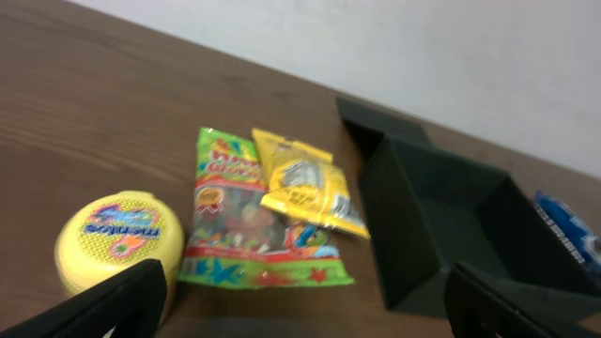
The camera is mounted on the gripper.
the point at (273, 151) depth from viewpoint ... 32.3 centimetres
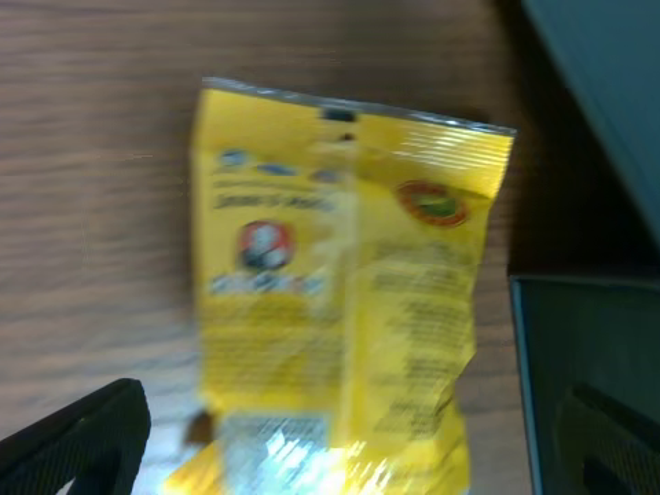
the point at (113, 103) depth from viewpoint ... 16.6 centimetres
